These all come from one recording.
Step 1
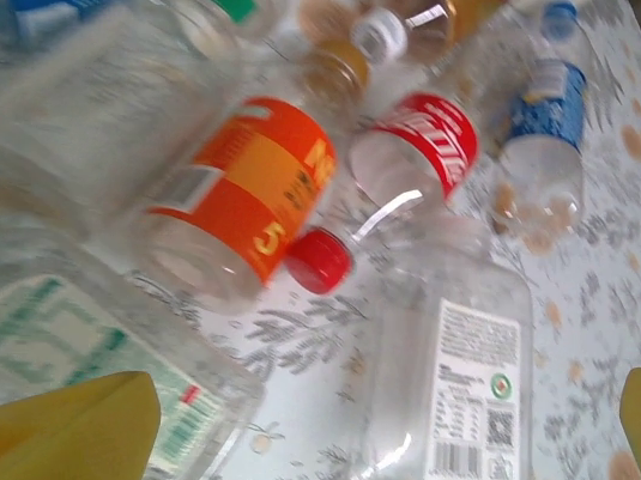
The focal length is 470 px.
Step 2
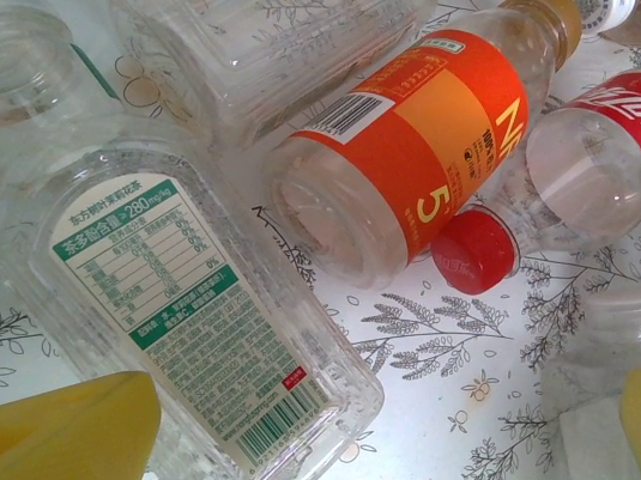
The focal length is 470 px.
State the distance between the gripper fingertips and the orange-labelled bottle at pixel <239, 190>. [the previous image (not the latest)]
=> 12 cm
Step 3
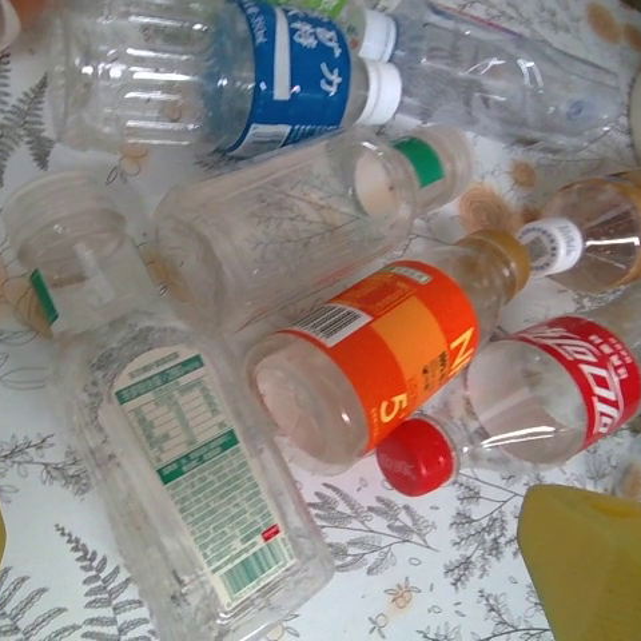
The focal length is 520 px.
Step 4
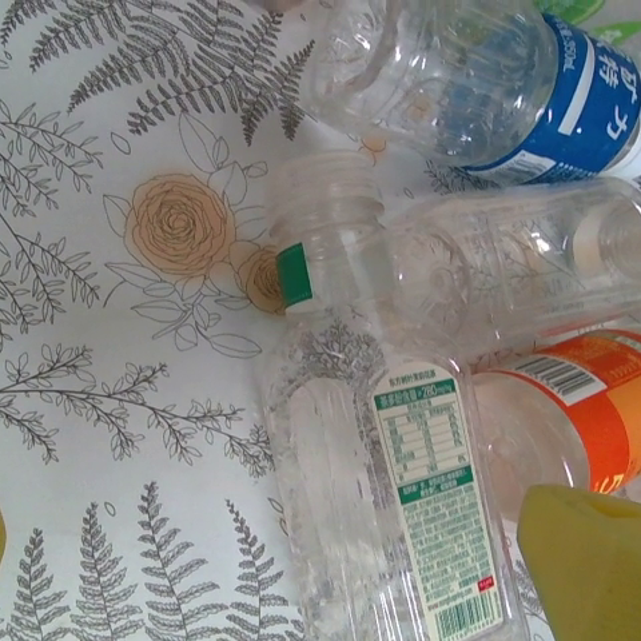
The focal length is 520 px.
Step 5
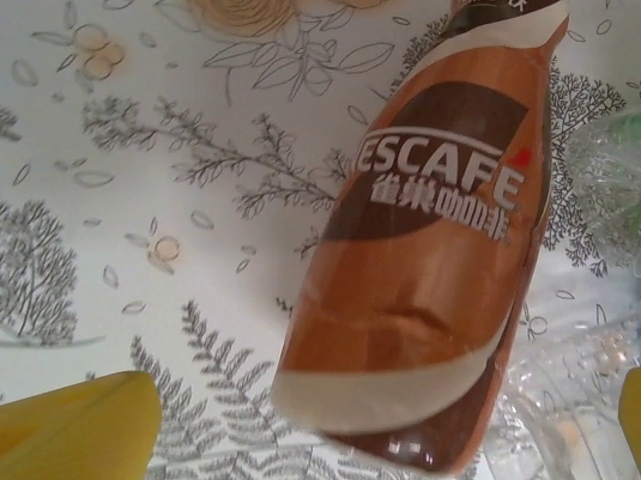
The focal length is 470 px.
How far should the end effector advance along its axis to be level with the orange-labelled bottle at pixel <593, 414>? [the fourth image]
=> 7 cm
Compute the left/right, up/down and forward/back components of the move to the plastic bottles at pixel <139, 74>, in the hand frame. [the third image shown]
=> Left: 4 cm; up: 7 cm; forward: 14 cm
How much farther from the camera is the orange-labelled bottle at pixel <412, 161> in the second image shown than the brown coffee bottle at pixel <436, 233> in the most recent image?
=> 3 cm
